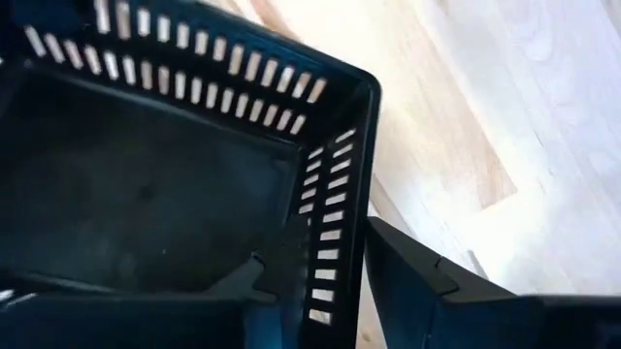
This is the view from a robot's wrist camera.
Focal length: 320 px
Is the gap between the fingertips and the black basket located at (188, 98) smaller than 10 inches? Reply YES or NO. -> YES
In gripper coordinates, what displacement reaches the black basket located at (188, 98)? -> left: 3.3 inches, then up: 1.4 inches, then forward: 3.7 inches
